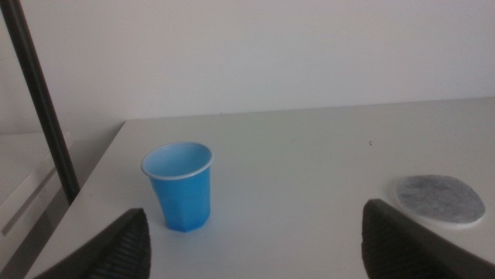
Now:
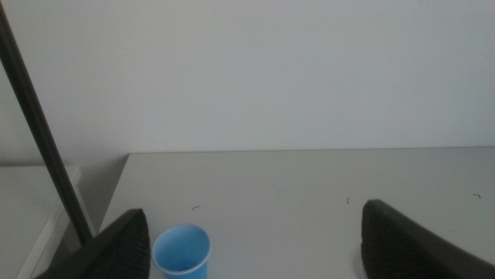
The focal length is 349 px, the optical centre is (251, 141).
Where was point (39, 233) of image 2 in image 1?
[18, 183]
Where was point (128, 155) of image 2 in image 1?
[124, 122]
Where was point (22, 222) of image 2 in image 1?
[2, 176]
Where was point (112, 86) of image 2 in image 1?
[108, 37]
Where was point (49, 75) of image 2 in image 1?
[42, 27]
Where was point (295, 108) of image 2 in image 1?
[302, 58]
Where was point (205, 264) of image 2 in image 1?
[207, 171]
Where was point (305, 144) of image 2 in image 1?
[315, 103]
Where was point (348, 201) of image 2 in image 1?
[369, 144]
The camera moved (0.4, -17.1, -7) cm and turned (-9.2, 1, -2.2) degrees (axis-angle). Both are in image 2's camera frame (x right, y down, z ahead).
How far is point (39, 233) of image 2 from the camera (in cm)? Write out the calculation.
Match in image 1: (18, 183)
Lens distortion: small
Without the rotation = (18, 183) rotated by (9.2, -1, 2.2) degrees = (10, 118)
Parallax in y = 118 − 233 = -115 px
Pixels from centre = 118 − 141 = -23 px
Depth = (focal length × move down − pixels from centre × move ahead) / parallax = (349 × (-17.1) − (-23) × (-7)) / (-115) = (-5967.9 − 161) / (-115) = -6128.9 / (-115) = 53.3 cm
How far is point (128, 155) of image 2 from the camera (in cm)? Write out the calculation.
Match in image 1: (124, 122)
Lens distortion: small
Without the rotation = (124, 122) rotated by (9.2, -1, 2.2) degrees = (116, 59)
Parallax in y = 59 − 155 = -96 px
Pixels from centre = 59 − 141 = -82 px
Depth = (focal length × move down − pixels from centre × move ahead) / parallax = (349 × (-17.1) − (-82) × (-7)) / (-96) = (-5967.9 − 574) / (-96) = -6541.9 / (-96) = 68.1 cm
